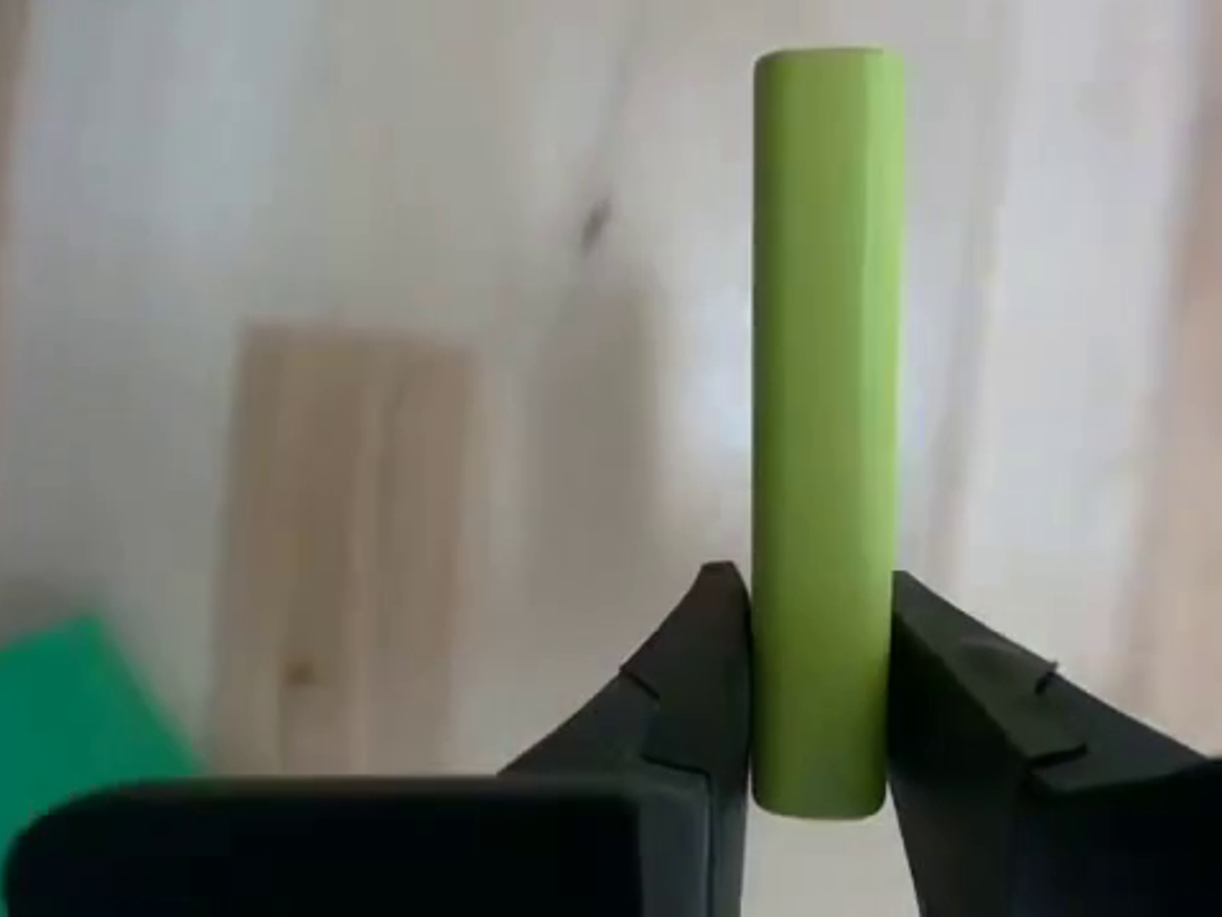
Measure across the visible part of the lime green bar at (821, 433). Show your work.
Actual span ≈ 1.5 cm
Edge pixels: (754, 433), (894, 433)
Span in pixels = 894 - 754 = 140 px
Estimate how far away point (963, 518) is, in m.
0.17
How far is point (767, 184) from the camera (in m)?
0.08
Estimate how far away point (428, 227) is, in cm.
14.0
